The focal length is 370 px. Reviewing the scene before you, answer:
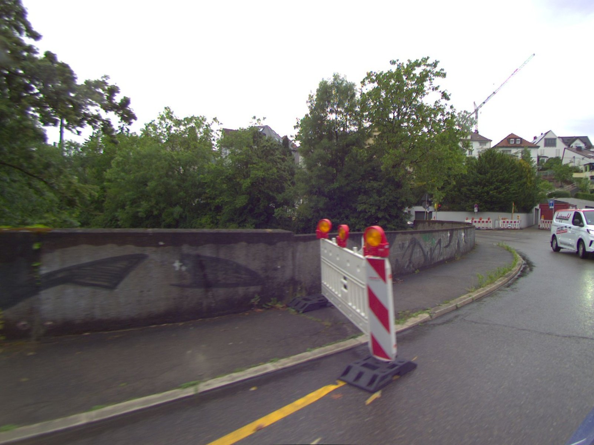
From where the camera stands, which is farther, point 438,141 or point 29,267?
point 438,141

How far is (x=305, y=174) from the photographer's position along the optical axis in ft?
103

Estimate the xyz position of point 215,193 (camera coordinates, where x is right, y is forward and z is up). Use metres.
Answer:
(-8.18, 37.74, 2.86)

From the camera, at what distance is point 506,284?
844 centimetres

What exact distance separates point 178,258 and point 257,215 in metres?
35.0

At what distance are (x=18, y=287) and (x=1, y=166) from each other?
6.94 metres

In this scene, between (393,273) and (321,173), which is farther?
(321,173)

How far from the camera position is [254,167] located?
124 ft

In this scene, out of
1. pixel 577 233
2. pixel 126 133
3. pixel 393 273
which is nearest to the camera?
pixel 393 273

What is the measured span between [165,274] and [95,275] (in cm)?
79

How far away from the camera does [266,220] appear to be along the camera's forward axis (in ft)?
134

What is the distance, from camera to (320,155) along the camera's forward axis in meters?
29.4

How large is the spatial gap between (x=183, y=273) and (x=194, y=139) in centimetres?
4485

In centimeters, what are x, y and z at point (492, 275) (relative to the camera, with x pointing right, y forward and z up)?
(446, 818, -117)

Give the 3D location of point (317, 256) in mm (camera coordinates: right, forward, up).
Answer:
(354, 6275, -558)

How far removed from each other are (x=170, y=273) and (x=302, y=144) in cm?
3282

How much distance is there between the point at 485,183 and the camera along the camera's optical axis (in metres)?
42.7

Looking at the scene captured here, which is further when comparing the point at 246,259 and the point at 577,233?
the point at 577,233

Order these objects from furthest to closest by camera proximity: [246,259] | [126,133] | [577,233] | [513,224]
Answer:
[126,133], [513,224], [577,233], [246,259]

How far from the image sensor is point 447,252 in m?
10.9

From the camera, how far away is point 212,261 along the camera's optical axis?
5.18 meters

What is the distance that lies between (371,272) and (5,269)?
5.69 metres

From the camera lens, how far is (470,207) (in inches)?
1717
